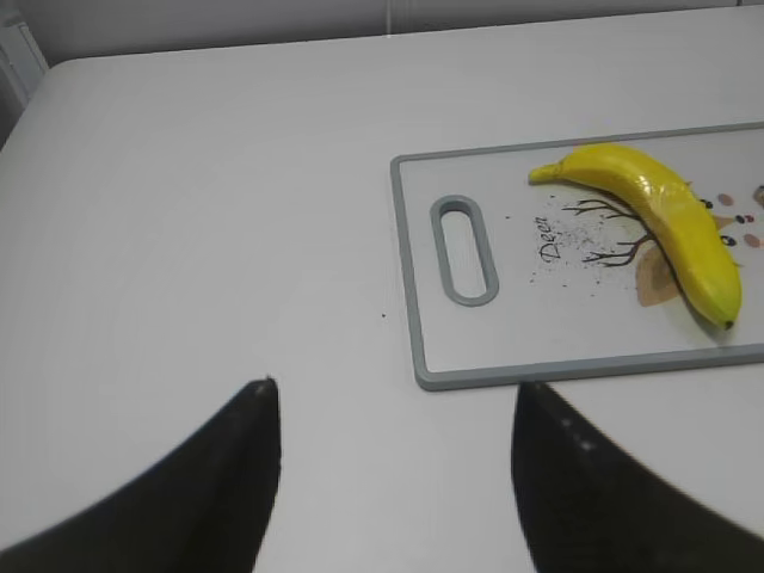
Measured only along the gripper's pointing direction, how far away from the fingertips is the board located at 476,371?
The remaining forward travel before the fingers are even with the board located at 476,371 is 23.1 centimetres.
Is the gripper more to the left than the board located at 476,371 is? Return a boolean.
true
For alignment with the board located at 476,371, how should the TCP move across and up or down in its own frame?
To center the board located at 476,371 on the tool axis, the gripper moves 5.5 centimetres right and 12.2 centimetres down.
